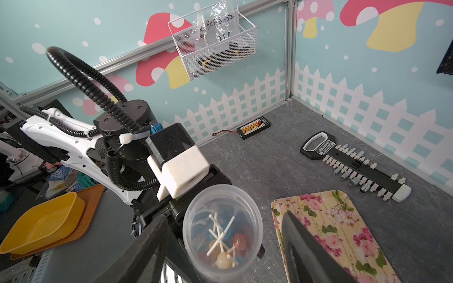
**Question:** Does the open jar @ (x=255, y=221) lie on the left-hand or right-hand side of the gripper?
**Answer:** right

